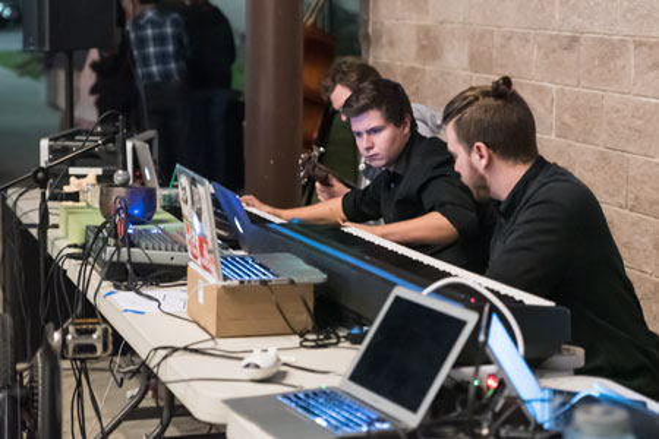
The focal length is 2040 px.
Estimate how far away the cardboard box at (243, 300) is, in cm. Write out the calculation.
Endpoints: (186, 299), (312, 319)
True span ≈ 27.5 cm
Apparent span = √((312 - 186)² + (319 - 299)²) = 128 px
Depth = focal length × true span / apparent span = 2040 × 27.5 / 128 = 438.3 cm
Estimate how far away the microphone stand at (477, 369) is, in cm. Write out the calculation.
Endpoints: (489, 302), (484, 435)
True span ≈ 20.3 cm
Apparent span = √((489 - 484)² + (435 - 302)²) = 133 px
Depth = focal length × true span / apparent span = 2040 × 20.3 / 133 = 311.4 cm
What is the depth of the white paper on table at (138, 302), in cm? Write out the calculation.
Endpoints: (103, 297), (186, 297)
True span ≈ 20.2 cm
Apparent span = 186 - 103 = 83 px
Depth = focal length × true span / apparent span = 2040 × 20.2 / 83 = 496.5 cm
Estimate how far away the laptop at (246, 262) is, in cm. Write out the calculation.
Endpoints: (176, 165), (322, 282)
True span ≈ 41.4 cm
Apparent span = √((322 - 176)² + (282 - 165)²) = 187 px
Depth = focal length × true span / apparent span = 2040 × 41.4 / 187 = 451.6 cm
